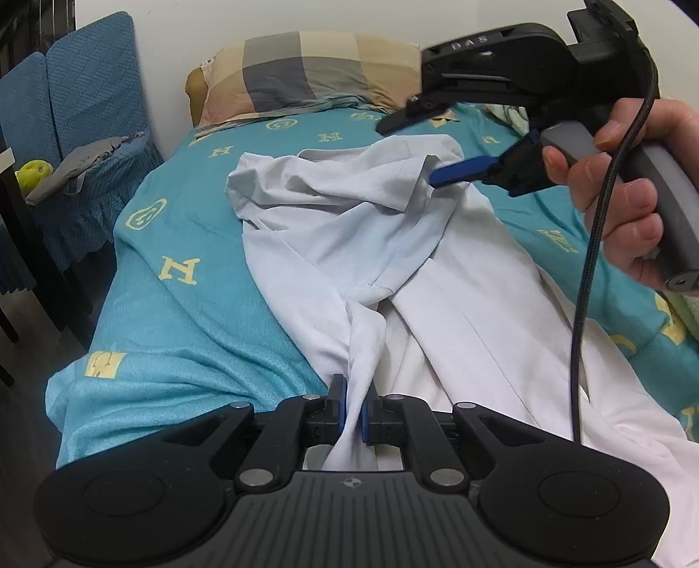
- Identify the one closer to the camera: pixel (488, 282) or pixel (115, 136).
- Pixel (488, 282) is closest.
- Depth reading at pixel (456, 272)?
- Roughly 0.227 metres from the viewpoint.
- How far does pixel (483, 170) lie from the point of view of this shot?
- It's 0.218 metres away.
